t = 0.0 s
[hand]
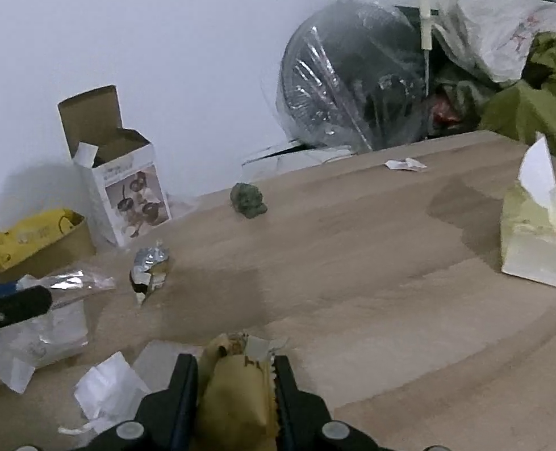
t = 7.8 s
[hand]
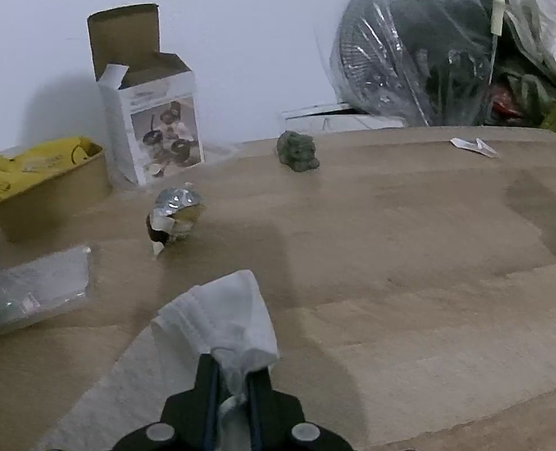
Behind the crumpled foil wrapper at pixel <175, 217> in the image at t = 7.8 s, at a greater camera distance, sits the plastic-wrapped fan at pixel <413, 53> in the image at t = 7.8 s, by 395 millimetres.
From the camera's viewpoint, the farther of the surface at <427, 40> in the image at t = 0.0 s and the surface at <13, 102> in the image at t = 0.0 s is the surface at <427, 40> in the image at t = 0.0 s.
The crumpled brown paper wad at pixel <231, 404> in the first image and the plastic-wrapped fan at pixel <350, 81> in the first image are 832 millimetres apart.
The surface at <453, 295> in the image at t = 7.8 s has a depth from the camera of 217 millimetres.
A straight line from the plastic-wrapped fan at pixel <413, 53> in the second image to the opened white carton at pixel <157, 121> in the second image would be 591 millimetres long.
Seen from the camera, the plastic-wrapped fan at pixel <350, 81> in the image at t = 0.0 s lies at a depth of 788 millimetres.
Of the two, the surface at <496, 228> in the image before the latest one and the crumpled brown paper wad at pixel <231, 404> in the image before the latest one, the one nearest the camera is the crumpled brown paper wad at pixel <231, 404> in the image before the latest one.
